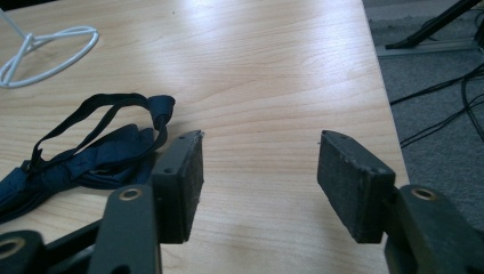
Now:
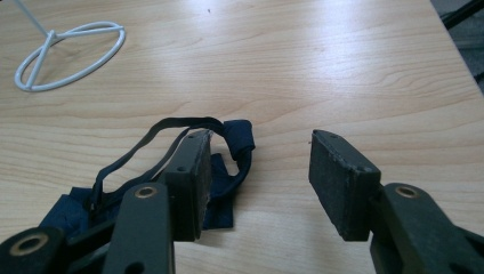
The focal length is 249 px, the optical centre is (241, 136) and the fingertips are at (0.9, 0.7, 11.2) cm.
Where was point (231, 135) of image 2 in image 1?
[151, 106]
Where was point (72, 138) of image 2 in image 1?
[35, 124]
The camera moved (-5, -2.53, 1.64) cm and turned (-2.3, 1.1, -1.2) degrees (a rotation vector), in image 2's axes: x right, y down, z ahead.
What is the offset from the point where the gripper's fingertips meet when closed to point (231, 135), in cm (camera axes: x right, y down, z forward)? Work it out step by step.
Match in image 1: (151, 106)
Lens distortion: small
With the camera's turn undone = (151, 106) rotated by (2.3, -1.1, 1.2) degrees = (146, 94)
Parallax in x = 146 - 231 = -85 px
Pixels from centre = 146 - 241 = -95 px
Depth = (focal length * move right - pixels from centre * move ahead) / parallax = (249 * (-5) - (-95) * 1.64) / (-85) = (-1245 - (-155.8)) / (-85) = -1089.2 / (-85) = 12.8 cm
Right of the camera = (x - centre x) * depth / focal length = (231 - 241) * 12.8 / 249 = -0.5 cm
Down from the camera = (y - centre y) * depth / focal length = (135 - 136) * 12.8 / 249 = -0.1 cm
From the fingertips = (right, down, depth) - fingertips = (-0.5, -0.1, 12.8) - (0.9, 0.7, 11.2) = (-1.4, -0.8, 1.6) cm
Would the fingertips close on that exact spot? no
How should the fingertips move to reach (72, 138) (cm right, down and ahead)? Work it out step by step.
Match in image 1: (35, 124)
Lens distortion: small
With the camera's turn undone = (35, 124) rotated by (2.3, -1.1, 1.2) degrees = (27, 109)
Parallax in x = 27 - 72 = -45 px
Pixels from centre = 27 - 241 = -214 px
Depth = (focal length * move right - pixels from centre * move ahead) / parallax = (249 * (-5) - (-214) * 1.64) / (-45) = (-1245 - (-350.96)) / (-45) = -894.04 / (-45) = 19.9 cm
Right of the camera ~ -13.7 cm
Down from the camera ~ 0.2 cm
From the fingertips = (right, down, depth) - fingertips = (-13.7, 0.2, 19.9) - (0.9, 0.7, 11.2) = (-14.6, -0.5, 8.7) cm
Would the fingertips close on that exact spot? no
